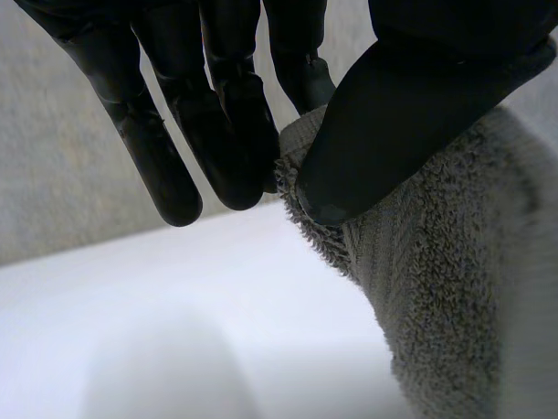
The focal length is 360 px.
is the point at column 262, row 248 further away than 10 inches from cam yep
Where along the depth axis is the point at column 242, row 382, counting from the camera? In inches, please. 11.4
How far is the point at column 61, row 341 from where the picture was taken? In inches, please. 14.7
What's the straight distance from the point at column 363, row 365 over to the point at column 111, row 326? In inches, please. 10.7
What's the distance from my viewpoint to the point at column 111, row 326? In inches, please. 15.3
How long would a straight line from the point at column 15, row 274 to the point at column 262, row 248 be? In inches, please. 14.3
